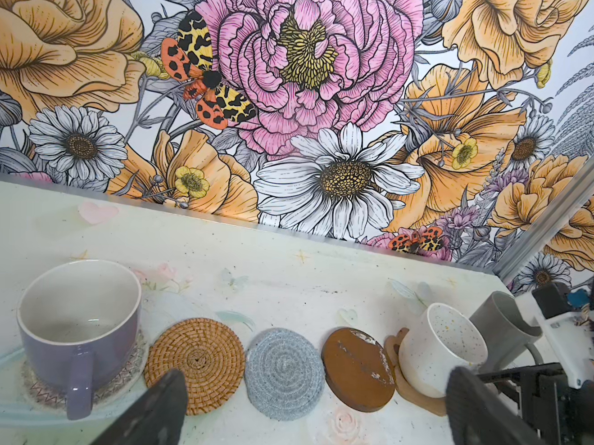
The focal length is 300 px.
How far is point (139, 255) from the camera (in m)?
0.44
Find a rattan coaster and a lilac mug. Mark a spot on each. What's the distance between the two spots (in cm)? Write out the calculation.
Rattan coaster: pixel (198, 347), depth ≈ 36.4 cm
Lilac mug: pixel (78, 311), depth ≈ 32.0 cm
Gap across the image ≈ 12.1 cm
Depth gap = 36.4 - 32.0 = 4.4 cm
Distance = √(gap across the image² + depth gap²) = √(12.1² + 4.4²) = 12.9 cm
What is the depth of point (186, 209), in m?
0.58
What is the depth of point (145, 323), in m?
0.37
